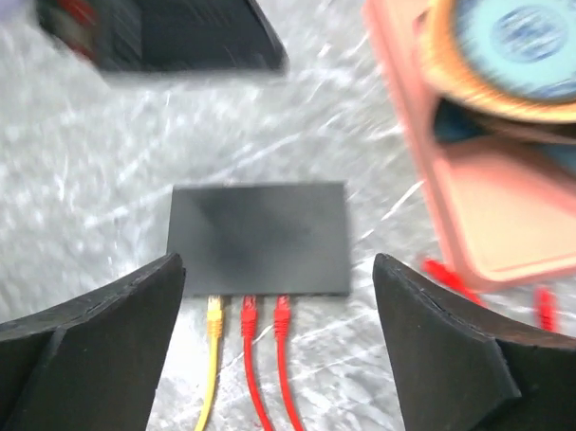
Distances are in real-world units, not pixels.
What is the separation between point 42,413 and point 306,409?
0.267m

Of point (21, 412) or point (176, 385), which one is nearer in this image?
point (21, 412)

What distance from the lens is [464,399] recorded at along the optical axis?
73 mm

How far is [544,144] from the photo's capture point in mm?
296

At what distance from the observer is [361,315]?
321 millimetres

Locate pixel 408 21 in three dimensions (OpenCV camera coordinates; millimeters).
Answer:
(131, -211, 401)

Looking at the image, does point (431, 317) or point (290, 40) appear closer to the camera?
point (431, 317)

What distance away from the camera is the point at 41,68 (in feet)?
1.434

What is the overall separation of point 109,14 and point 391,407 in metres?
0.315

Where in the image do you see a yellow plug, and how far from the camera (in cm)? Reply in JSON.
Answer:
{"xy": [215, 314], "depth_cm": 31.4}

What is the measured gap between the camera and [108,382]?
0.300ft

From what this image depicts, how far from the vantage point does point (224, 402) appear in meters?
0.306

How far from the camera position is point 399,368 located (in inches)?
4.58

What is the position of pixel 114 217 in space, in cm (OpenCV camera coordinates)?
(-17.1, 0.2, 36.8)

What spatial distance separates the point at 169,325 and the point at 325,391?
0.212 meters

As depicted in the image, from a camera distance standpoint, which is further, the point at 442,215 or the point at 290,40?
the point at 290,40

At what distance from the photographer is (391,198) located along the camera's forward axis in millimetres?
353

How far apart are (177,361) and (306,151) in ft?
0.750
